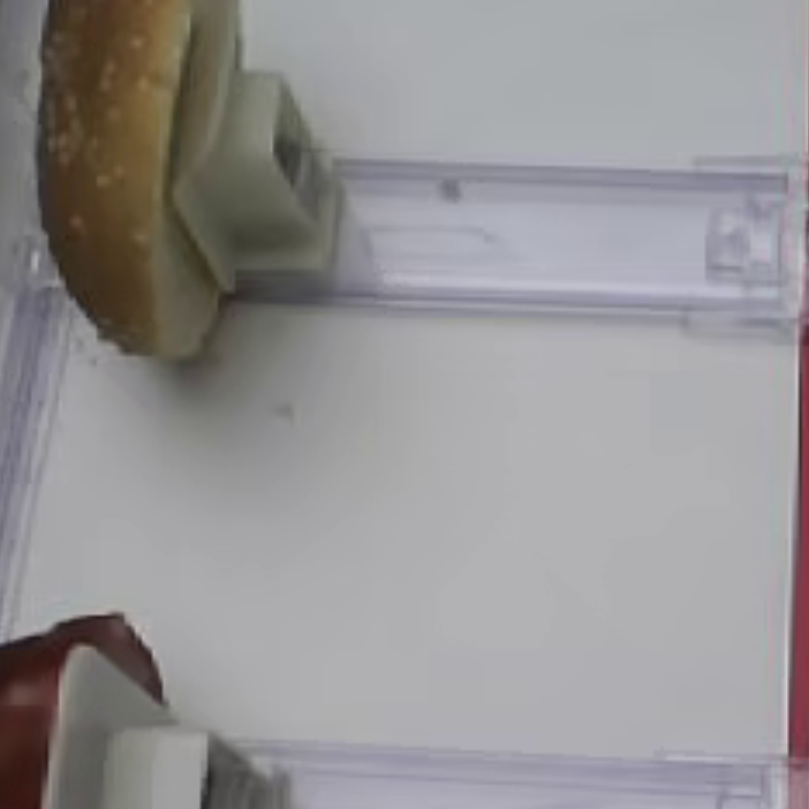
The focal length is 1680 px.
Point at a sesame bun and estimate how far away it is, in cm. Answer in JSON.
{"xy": [140, 22], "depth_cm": 27.8}
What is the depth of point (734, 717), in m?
0.318
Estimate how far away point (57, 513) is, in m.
0.337
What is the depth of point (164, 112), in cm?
27.4
